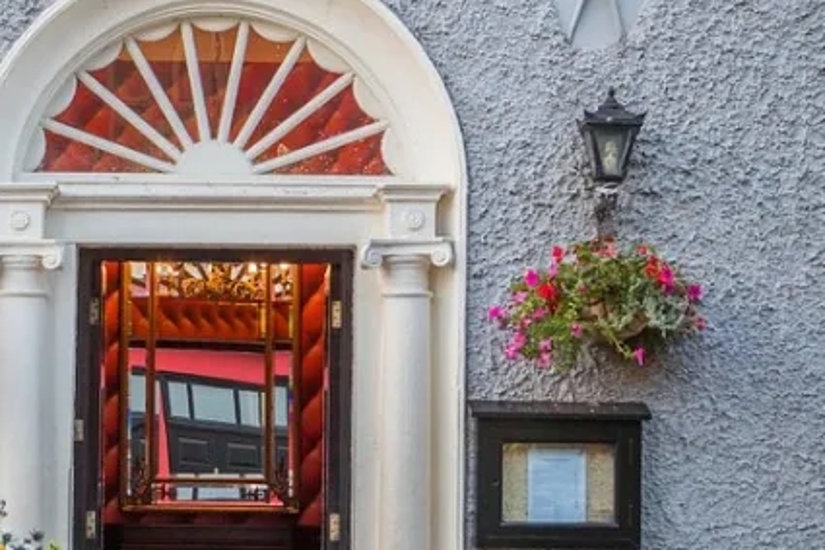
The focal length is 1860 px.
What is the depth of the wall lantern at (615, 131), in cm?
695.3
